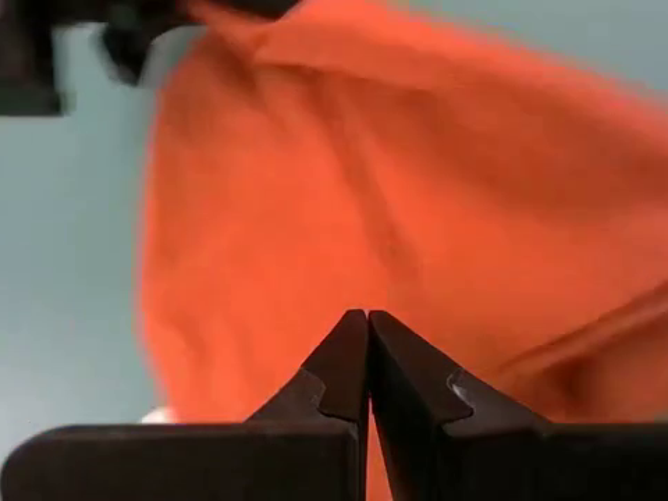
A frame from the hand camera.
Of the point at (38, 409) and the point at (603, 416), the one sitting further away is the point at (38, 409).
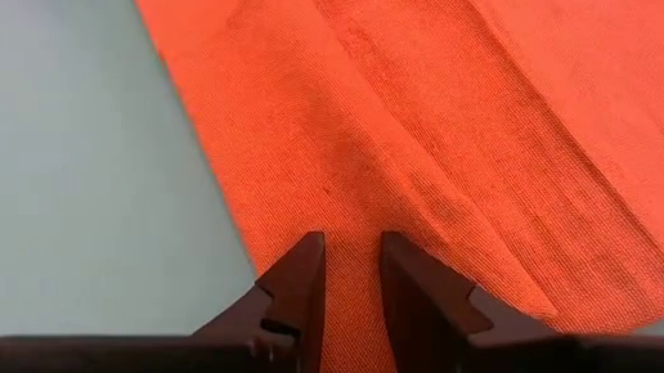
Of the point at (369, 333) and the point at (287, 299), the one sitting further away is the point at (369, 333).
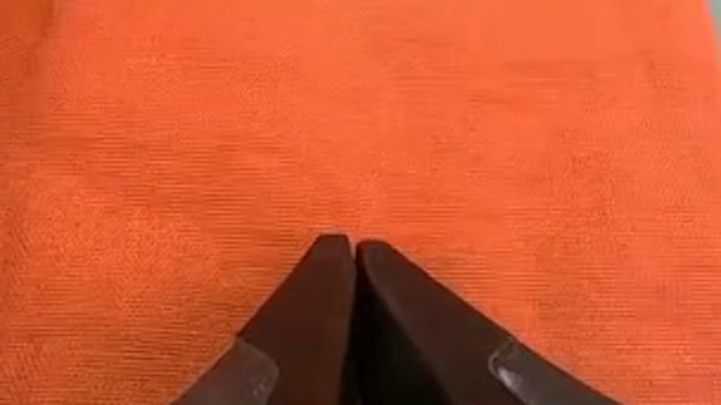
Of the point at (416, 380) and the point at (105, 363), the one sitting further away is the point at (105, 363).
